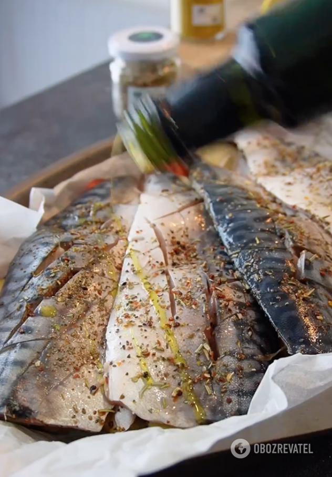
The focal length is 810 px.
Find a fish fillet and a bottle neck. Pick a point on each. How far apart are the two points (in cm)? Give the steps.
Fish fillet: at (180, 319), depth: about 50.4 cm
Bottle neck: at (210, 107), depth: about 54.1 cm
Offset across the image: about 13.8 cm
Depth offset = 54.1 - 50.4 = 3.7 cm
Distance = sqrt(offset across the image^2 + depth offset^2) = sqrt(13.8^2 + 3.7^2) = 14.3 cm
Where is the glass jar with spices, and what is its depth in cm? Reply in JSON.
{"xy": [142, 64], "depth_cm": 69.7}
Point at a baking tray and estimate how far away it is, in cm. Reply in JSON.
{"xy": [60, 171], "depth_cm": 65.6}
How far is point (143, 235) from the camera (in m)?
0.572
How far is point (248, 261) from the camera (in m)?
0.522
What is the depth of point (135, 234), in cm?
57.4
